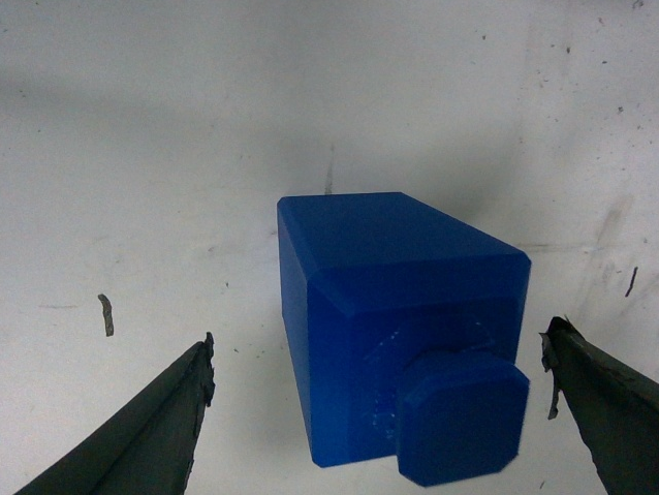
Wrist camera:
Depth to the surface at <20, 23>, please.
=> Looks like 11.0cm.
What's the additional depth of the surface at <85, 319> compared with the surface at <410, 308>?
=> The surface at <85, 319> is 6.4cm farther back.
checking depth order, the surface at <100, 123> or the surface at <607, 159> nearer the camera?
=> Pretty sure it's the surface at <100, 123>.
Please give distance of the surface at <216, 101> from the surface at <76, 42>.
=> That's roughly 3.9cm.
Give the depth of the surface at <216, 101> relative to the camera.
=> It's roughly 12.6cm from the lens.
Can you tell how far the surface at <76, 42> is from the camera?
=> Roughly 11.4cm from the viewpoint.
